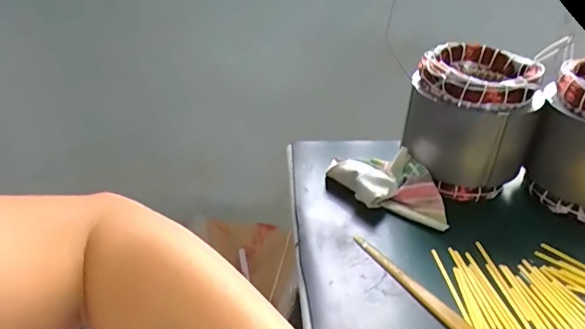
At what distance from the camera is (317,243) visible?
0.539 metres

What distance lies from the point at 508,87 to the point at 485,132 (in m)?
0.059

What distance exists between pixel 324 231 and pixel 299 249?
0.128 feet

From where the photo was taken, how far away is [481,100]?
53.3 cm

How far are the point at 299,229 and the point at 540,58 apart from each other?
361 millimetres

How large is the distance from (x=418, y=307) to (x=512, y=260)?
0.132 m

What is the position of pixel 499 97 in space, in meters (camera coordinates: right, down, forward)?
(0.239, -0.078, 0.538)

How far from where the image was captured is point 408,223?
56.9 cm

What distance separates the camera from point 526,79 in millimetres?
534

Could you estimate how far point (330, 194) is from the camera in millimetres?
631

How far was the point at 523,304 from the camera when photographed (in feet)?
1.496

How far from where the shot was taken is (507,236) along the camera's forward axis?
546 millimetres

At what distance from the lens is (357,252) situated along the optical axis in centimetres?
51.8

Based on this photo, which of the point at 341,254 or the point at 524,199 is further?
the point at 524,199

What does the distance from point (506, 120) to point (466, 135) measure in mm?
50

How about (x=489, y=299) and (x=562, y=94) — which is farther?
(x=562, y=94)

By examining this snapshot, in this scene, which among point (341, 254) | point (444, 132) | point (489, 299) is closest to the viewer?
point (489, 299)

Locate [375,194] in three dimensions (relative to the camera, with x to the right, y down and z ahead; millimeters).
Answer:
(100, 37, 562)

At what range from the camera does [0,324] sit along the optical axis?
0.232 meters

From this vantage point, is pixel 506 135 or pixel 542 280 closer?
pixel 542 280

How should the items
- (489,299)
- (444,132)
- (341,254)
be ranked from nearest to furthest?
(489,299) < (341,254) < (444,132)

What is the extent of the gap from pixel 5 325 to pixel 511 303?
1.396 feet

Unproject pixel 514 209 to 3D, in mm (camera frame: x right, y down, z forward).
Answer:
(285, 57, 597)
